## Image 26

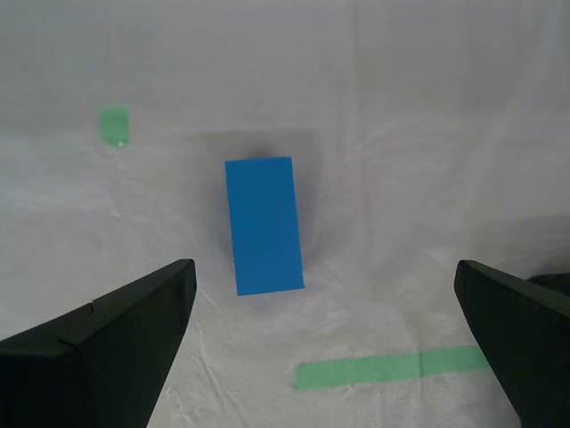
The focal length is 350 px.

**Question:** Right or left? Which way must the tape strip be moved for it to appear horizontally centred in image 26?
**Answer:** Left.

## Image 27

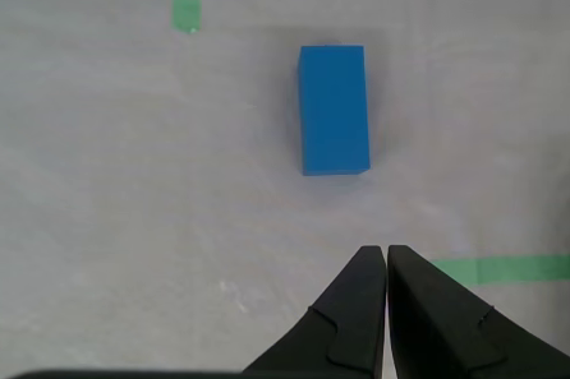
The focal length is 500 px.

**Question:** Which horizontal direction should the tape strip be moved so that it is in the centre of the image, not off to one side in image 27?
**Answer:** Left.

